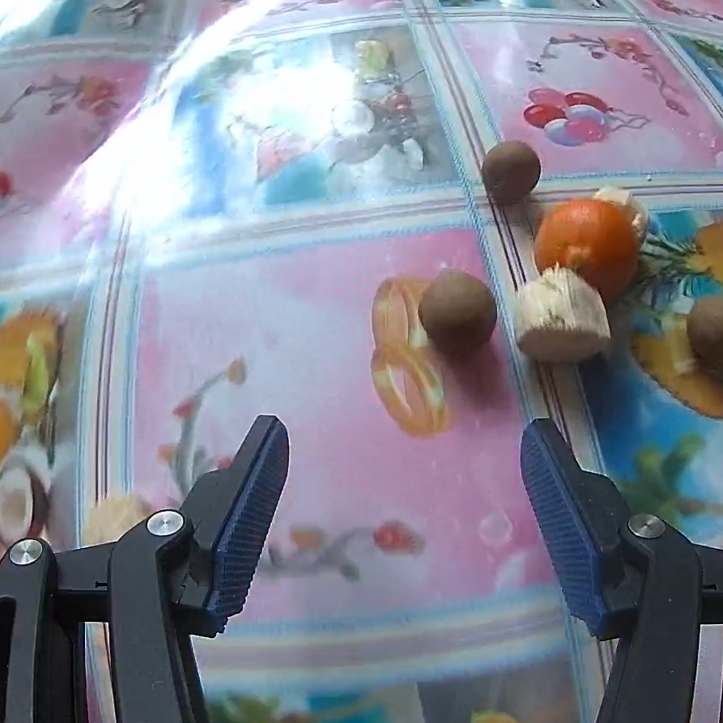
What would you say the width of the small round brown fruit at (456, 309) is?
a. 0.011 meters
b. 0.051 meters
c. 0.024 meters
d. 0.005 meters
c
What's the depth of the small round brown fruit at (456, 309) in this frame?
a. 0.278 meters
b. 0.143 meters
b
